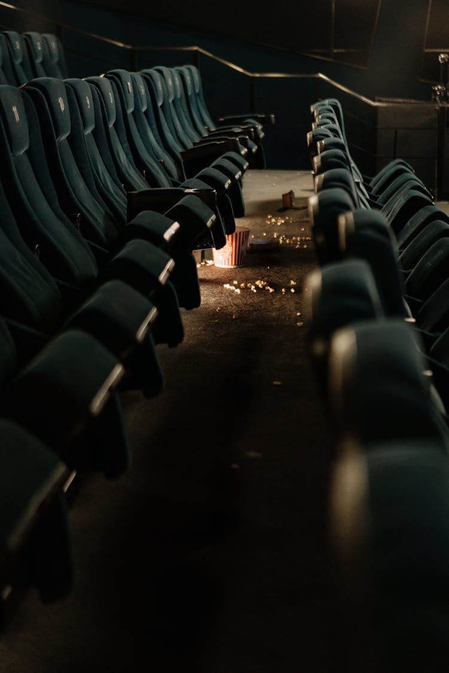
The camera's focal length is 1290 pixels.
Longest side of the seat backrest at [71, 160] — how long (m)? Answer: about 0.66 m
